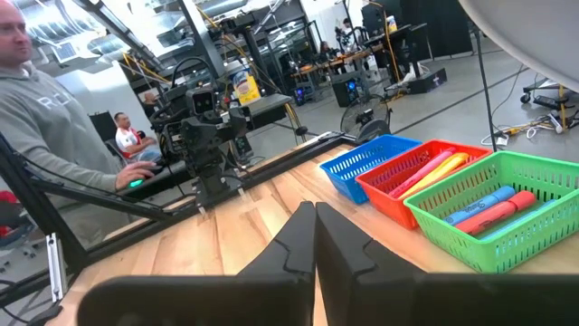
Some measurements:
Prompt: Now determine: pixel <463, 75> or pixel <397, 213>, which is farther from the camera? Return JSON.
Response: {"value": "pixel <463, 75>"}

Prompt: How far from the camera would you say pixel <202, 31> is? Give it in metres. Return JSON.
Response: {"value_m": 1.074}

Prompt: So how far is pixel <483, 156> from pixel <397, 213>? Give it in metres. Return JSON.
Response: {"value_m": 0.135}

